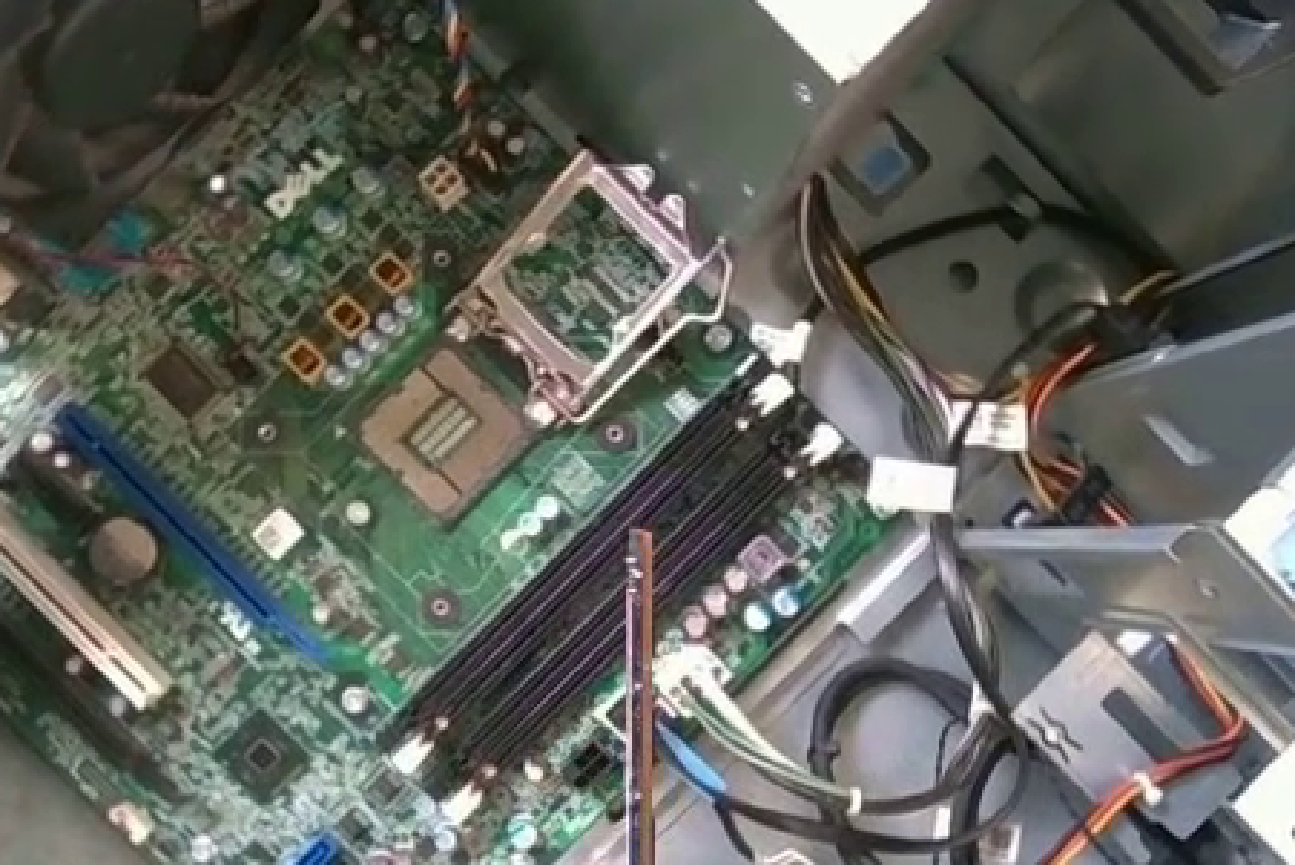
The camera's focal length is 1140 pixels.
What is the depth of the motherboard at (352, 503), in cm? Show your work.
Physical size: about 24.8 cm
Edge pixels: (63, 772), (667, 211)
Size in the image = sqrt((667 - 63)^2 + (772 - 211)^2) = 824 px
Depth = focal length * physical size / size in the image = 1140 * 24.8 / 824 = 34.3 cm
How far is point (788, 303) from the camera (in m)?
0.355
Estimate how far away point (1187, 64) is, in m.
0.209
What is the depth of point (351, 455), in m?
0.348
